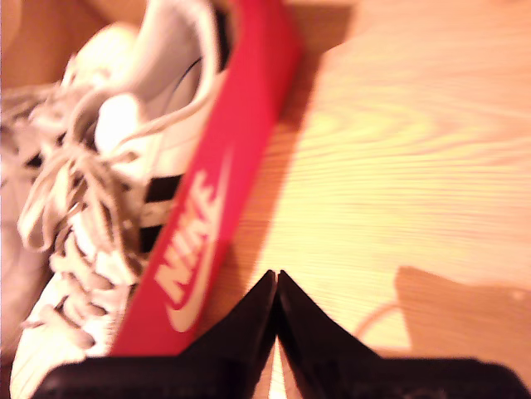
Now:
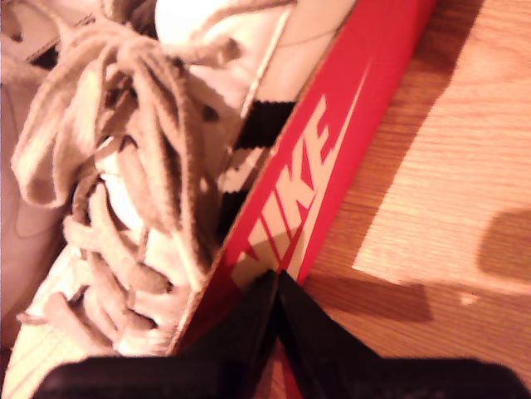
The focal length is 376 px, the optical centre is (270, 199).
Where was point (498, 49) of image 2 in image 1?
[329, 113]
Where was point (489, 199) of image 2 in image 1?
[333, 206]
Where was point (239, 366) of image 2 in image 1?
on the gripper
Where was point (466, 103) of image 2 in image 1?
[315, 149]
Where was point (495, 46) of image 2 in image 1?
[328, 111]
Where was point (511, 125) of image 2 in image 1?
[341, 158]
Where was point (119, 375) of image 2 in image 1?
on the gripper
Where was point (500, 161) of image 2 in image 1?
[337, 181]
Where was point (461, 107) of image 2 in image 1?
[312, 152]
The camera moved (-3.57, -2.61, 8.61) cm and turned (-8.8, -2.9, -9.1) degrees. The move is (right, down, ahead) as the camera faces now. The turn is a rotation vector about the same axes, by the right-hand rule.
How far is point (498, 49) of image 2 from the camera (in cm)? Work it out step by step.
In image 1: (329, 113)
Lens distortion: small
Corrected for the turn = (329, 113) rotated by (8.8, 2.9, 9.1) degrees = (370, 61)
Parallax in x = 370 - 498 = -128 px
Pixels from centre = 370 - 270 = 100 px
Depth = (focal length * move right - pixels from centre * move ahead) / parallax = (376 * (-3.57) - 100 * 8.61) / (-128) = (-1342.32 - 861) / (-128) = -2203.32 / (-128) = 17.2 cm
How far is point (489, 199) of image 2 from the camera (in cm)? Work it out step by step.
In image 1: (333, 206)
Lens distortion: small
Corrected for the turn = (333, 206) rotated by (8.8, 2.9, 9.1) degrees = (356, 160)
Parallax in x = 356 - 489 = -133 px
Pixels from centre = 356 - 270 = 86 px
Depth = (focal length * move right - pixels from centre * move ahead) / parallax = (376 * (-3.57) - 86 * 8.61) / (-133) = (-1342.32 - 740.46) / (-133) = -2082.78 / (-133) = 15.7 cm
